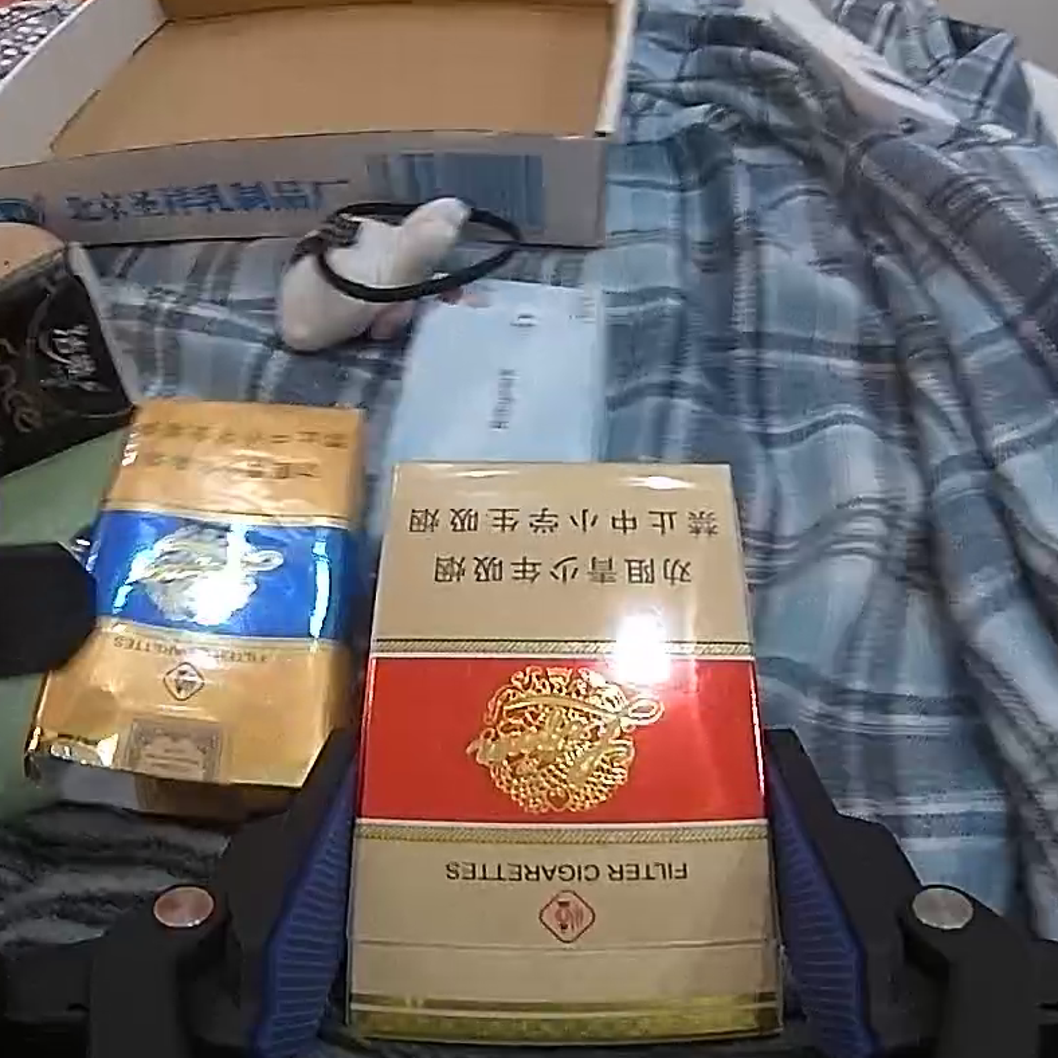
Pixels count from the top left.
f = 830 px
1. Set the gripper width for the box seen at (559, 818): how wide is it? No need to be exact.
approx. 5 cm
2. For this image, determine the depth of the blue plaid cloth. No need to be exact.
approx. 16 cm
